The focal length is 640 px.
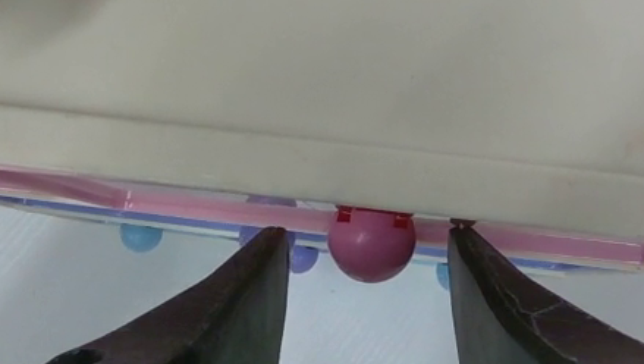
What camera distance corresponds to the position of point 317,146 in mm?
100

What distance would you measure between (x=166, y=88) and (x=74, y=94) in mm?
15

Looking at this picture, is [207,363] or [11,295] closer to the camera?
[207,363]

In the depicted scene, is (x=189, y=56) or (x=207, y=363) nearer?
(x=207, y=363)

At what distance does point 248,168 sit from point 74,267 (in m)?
0.279

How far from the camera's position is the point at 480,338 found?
107mm

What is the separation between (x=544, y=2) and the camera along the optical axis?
10.3cm

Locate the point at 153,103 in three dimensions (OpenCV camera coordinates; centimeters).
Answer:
(-2.7, -1.3, 10.4)

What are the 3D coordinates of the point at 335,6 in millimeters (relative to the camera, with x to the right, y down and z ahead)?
(2, -29, 104)

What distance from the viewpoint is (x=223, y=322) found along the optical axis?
91 millimetres

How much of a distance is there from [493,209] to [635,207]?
0.022 m

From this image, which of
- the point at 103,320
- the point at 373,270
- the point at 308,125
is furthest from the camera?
the point at 103,320

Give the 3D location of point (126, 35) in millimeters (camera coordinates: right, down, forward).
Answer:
(-32, -24, 106)

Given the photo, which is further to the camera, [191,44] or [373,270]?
[373,270]

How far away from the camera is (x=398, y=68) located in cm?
10.2

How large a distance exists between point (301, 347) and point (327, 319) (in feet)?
0.063

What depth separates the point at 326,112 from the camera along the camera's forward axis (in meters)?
0.102

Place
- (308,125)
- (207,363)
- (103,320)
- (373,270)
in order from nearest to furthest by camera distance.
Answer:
(207,363), (308,125), (373,270), (103,320)

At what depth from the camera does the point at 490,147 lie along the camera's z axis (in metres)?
0.099

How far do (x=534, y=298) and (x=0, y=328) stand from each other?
0.326 metres

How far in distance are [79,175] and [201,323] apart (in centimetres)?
3.3

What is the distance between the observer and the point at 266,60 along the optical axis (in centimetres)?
10.4

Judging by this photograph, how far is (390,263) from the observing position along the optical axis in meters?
0.146
